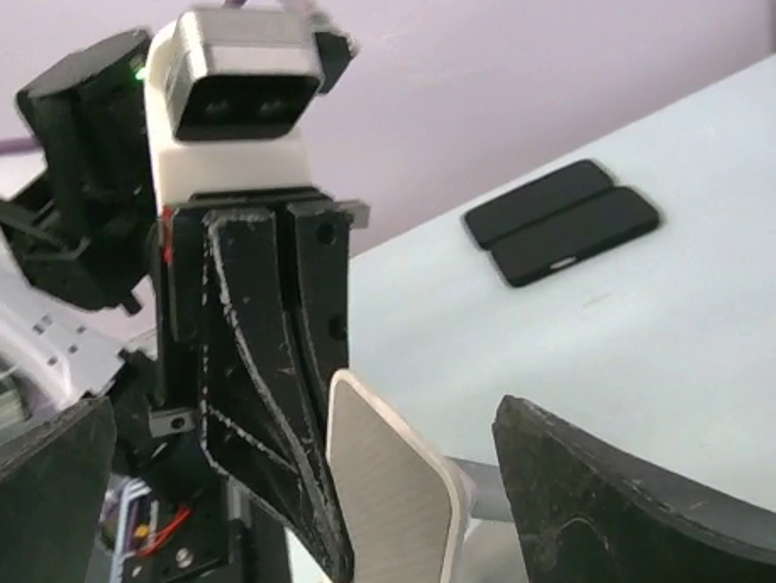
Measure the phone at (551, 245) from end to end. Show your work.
Physical size: about 14.8 cm
Edge pixels: (499, 269), (648, 203)
Apparent size = sqrt((648 - 499)^2 + (269 - 203)^2) = 163 px
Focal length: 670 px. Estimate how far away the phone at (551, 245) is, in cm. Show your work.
Distance from the camera = focal length * physical size / apparent size = 670 * 14.8 / 163 = 60.8 cm
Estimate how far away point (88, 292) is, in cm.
34.6
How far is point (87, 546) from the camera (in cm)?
13.2
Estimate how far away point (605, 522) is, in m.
0.095
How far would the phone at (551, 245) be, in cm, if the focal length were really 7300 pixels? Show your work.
Distance from the camera = focal length * physical size / apparent size = 7300 * 14.8 / 163 = 662.8 cm
